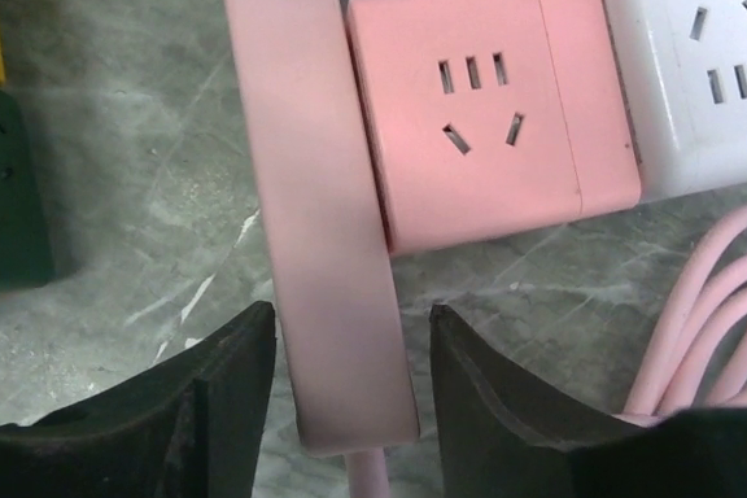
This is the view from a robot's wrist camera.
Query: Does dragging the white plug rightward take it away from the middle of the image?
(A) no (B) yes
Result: (B) yes
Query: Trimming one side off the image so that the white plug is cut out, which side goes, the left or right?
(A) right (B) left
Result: (A) right
